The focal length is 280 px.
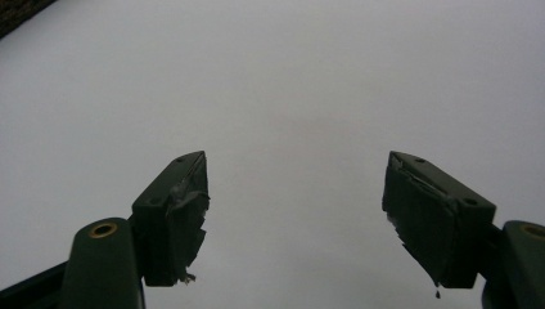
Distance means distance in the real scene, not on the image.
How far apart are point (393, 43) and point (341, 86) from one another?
0.240ft

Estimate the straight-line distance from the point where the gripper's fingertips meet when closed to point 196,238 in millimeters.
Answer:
47

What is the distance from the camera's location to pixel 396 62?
0.233 metres

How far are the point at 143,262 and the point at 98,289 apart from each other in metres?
0.020

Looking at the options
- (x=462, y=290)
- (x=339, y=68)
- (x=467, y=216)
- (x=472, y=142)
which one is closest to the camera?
(x=467, y=216)

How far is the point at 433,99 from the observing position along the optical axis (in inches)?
8.16

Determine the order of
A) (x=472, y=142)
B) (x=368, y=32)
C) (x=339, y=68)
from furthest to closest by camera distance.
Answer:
(x=368, y=32), (x=339, y=68), (x=472, y=142)

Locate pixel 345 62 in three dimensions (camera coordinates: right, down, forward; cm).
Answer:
(6.2, -7.8, 23.8)

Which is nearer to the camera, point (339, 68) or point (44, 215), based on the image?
point (44, 215)

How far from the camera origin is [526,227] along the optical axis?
0.212ft

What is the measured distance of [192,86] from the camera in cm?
24.0

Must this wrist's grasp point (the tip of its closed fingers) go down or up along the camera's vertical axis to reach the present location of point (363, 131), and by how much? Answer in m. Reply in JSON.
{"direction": "up", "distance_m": 0.022}

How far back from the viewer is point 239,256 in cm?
15.8

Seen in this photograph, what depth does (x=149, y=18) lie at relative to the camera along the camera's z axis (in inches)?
12.24

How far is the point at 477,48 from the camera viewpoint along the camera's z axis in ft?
0.766

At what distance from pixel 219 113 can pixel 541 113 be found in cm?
23.0

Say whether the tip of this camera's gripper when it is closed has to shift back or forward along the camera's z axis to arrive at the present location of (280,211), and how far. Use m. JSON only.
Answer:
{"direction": "forward", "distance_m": 0.059}

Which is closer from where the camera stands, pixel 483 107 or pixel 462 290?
pixel 462 290

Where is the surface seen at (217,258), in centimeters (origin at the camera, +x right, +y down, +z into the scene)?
(-3.1, 5.9, 15.9)

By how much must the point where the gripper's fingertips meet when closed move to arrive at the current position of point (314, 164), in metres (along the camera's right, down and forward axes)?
(0.019, 0.000, 0.074)

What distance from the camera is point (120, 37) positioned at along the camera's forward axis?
0.296 meters

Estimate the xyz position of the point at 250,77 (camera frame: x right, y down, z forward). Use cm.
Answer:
(-1.9, -6.5, 23.9)

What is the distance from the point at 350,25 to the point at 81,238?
27.5 centimetres

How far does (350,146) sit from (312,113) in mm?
39

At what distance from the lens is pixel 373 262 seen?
5.92 inches

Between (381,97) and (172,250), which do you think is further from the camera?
(381,97)

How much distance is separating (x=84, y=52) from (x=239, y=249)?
273mm
